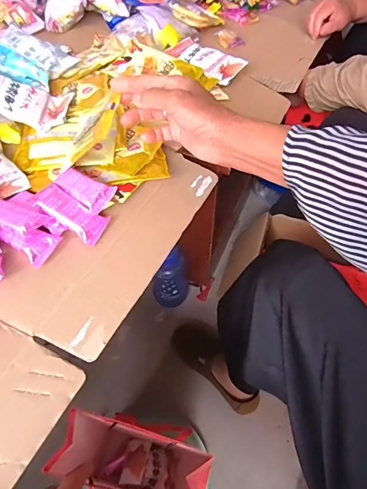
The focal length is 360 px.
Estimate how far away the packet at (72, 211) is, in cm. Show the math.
Edges: (36, 193), (102, 234)
Actual size: about 9.8 cm
Apparent size = sqrt((102 - 36)^2 + (234 - 193)^2) = 78 px
Depth = focal length * actual size / apparent size = 360 * 9.8 / 78 = 45.2 cm
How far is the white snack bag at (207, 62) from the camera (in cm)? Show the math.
Edges: (169, 47), (237, 75)
Actual size: about 13.8 cm
Apparent size = sqrt((237 - 169)^2 + (75 - 47)^2) = 74 px
Depth = focal length * actual size / apparent size = 360 * 13.8 / 74 = 67.1 cm
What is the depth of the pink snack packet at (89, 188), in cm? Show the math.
Edges: (55, 179), (109, 203)
Actual size: about 7.8 cm
Apparent size = sqrt((109 - 55)^2 + (203 - 179)^2) = 59 px
Depth = focal length * actual size / apparent size = 360 * 7.8 / 59 = 47.6 cm
